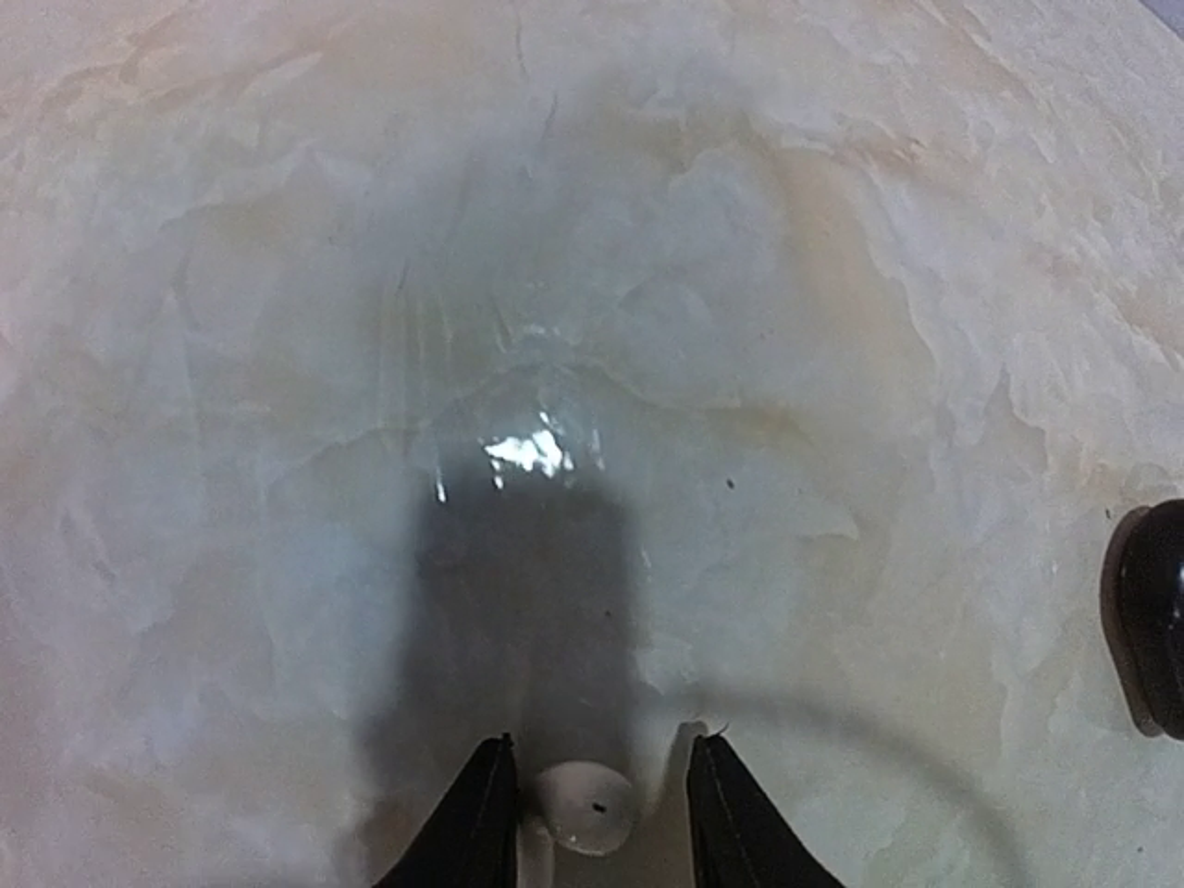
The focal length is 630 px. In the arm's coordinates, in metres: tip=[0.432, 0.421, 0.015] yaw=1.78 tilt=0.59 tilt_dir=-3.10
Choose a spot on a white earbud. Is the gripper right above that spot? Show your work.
White earbud: at (585, 814)
Where the gripper would land: (599, 758)
Offset right in the picture: about -0.003 m
Offset up in the picture: about -0.010 m
Picture right, in the arm's axes = (cos(yaw), sin(yaw)) = (cos(1.78), sin(1.78)) = (-0.208, 0.978)
Picture up, in the arm's axes = (-sin(yaw), cos(yaw)) = (-0.978, -0.208)
Move = offset right * picture right + offset up * picture up = -0.003 * (-0.208, 0.978) + (-0.010) * (-0.978, -0.208) = (0.010, -0.001) m
Goal = tip + move = (0.432, 0.421) + (0.010, -0.001) = (0.442, 0.420) m
Distance to move = sqrt(0.010^2 + (-0.001)^2) = 0.010 m
Lined up (within 0.02 m)? 0.010 < 0.02, so yes
